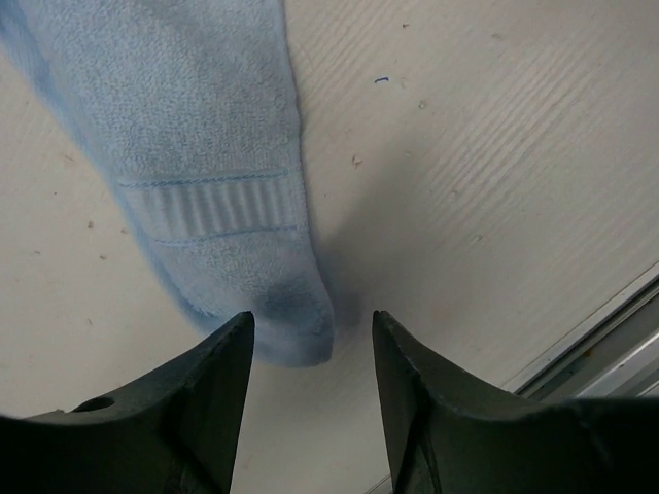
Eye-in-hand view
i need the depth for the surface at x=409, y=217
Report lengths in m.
Estimated at 0.161 m.
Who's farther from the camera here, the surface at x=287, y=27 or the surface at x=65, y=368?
The surface at x=65, y=368 sits farther back.
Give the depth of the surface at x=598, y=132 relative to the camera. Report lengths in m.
About 0.144 m from the camera.
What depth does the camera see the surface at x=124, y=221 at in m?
It's roughly 0.176 m from the lens.
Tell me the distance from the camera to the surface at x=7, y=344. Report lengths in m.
The surface at x=7, y=344 sits about 0.204 m away.
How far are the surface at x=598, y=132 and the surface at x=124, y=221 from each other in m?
It's about 0.194 m.
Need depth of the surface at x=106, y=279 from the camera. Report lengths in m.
It's 0.186 m away.
